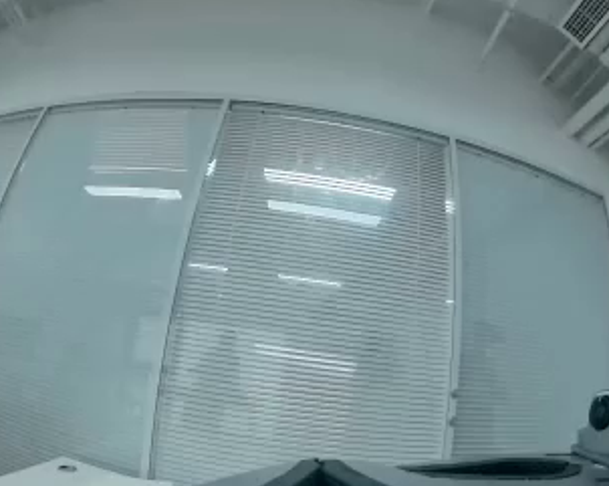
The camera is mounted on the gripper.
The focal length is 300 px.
Estimate the distance between the camera and the spot at pixel x=303, y=111.
Answer: 1.41 m.
I need to know which of the spot at pixel x=301, y=361 and the spot at pixel x=480, y=202 is farther from the camera.
Answer: The spot at pixel x=480, y=202.
Which is closer to the camera if you compare the spot at pixel x=142, y=176 and the spot at pixel x=134, y=331?
Answer: The spot at pixel x=134, y=331.
Is the spot at pixel x=97, y=93 less than 0.6 m out from the lens?
Answer: Nope.
Please report the distance between the lens and the spot at pixel x=319, y=75.
Answer: 1.49 m.
Now find how far the spot at pixel x=480, y=202 is from the spot at pixel x=303, y=111.
Answer: 0.90 m.
